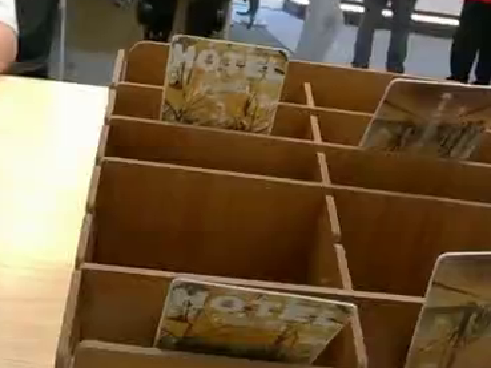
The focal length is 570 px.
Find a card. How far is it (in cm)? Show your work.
Location: (225, 75)
Edges: (165, 76), (280, 93)
Size in pixels = √((280 − 165)² + (93 − 76)²) = 116 px
Actual size ≈ 4.5 cm
Depth = focal length × actual size ÷ size in pixels = 570 × 4.5 ÷ 116 = 22.1 cm
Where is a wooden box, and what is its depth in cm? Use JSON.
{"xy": [288, 211], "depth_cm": 20.3}
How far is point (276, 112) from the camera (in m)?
0.232
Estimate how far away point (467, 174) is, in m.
0.221
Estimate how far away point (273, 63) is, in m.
0.213
